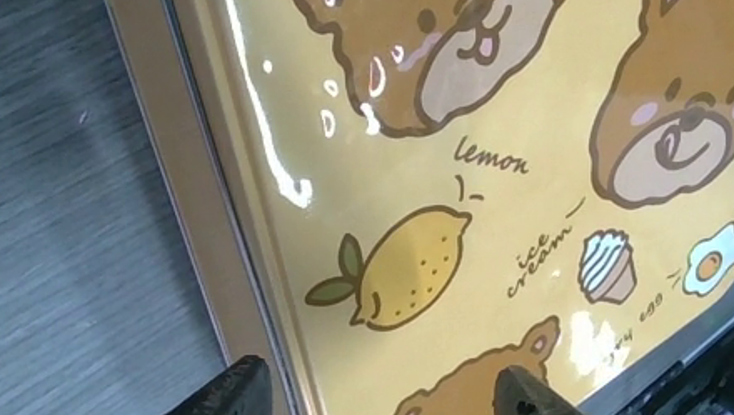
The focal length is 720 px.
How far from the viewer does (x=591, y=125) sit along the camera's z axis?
171 mm

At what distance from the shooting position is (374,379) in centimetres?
16.6

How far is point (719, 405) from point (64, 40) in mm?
541

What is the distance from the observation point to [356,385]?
16.3cm

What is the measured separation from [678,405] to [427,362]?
0.405 metres

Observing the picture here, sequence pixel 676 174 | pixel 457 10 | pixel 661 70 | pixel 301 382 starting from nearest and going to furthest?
pixel 457 10
pixel 301 382
pixel 661 70
pixel 676 174

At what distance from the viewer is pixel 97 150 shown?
0.170 meters

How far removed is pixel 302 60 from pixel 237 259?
0.044 metres

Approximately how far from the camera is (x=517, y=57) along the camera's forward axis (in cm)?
14.7

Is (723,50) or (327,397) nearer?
(327,397)

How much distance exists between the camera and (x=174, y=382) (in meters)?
0.216

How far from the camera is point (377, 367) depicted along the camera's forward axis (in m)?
0.164

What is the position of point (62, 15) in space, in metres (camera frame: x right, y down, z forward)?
(-0.062, -0.039, 0.153)

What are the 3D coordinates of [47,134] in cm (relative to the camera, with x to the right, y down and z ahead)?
(-7.0, -1.6, 16.2)

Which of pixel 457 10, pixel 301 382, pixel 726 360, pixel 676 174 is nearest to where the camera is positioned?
pixel 457 10

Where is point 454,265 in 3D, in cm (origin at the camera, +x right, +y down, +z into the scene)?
(2.0, 1.4, 16.5)

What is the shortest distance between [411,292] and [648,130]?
78 mm

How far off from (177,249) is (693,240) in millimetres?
159

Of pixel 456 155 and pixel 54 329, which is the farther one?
pixel 54 329

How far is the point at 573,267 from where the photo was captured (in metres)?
0.195

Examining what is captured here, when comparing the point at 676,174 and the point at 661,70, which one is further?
the point at 676,174

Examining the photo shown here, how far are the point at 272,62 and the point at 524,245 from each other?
0.088 m

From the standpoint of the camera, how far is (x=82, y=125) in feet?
0.544
